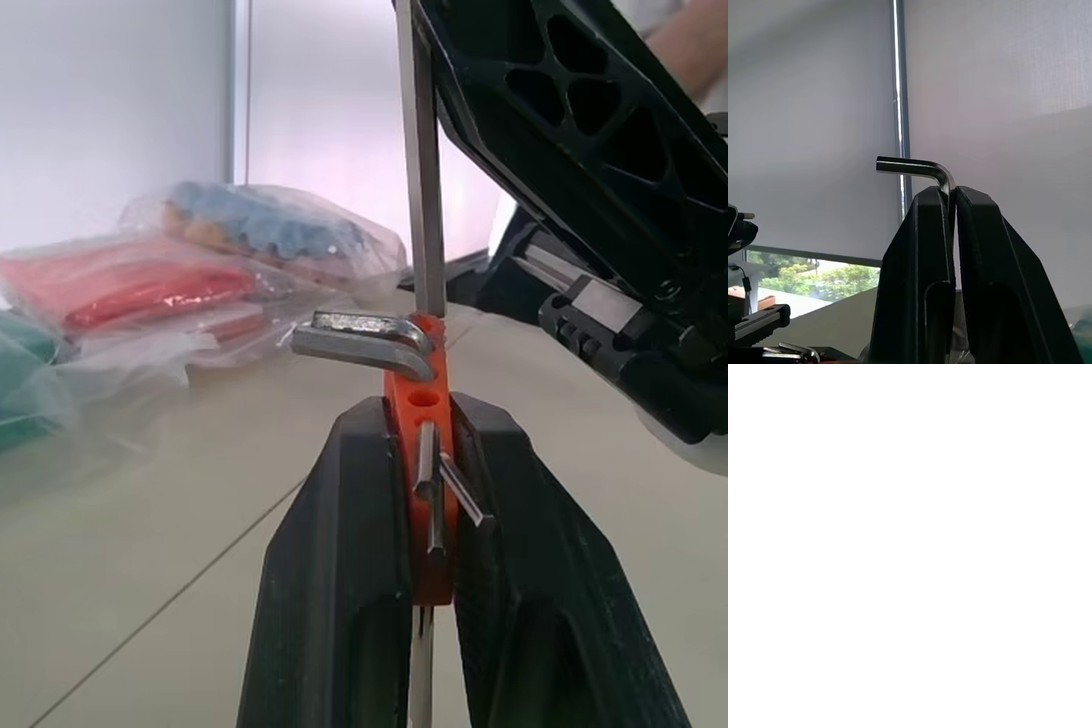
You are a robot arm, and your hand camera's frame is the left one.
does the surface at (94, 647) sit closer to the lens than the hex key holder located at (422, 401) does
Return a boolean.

False

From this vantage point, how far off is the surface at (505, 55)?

0.074 m, roughly.

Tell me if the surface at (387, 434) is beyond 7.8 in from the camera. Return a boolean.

False

